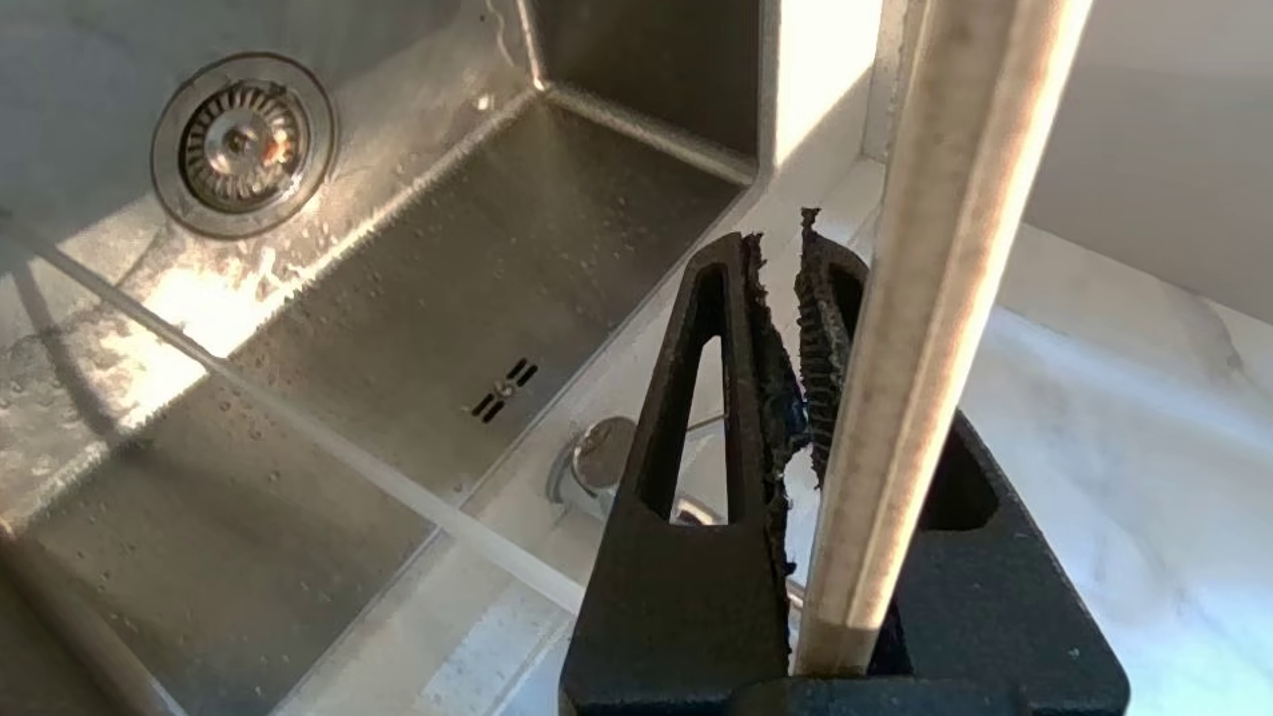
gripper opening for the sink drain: 0.108 m.
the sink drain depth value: 0.508 m.
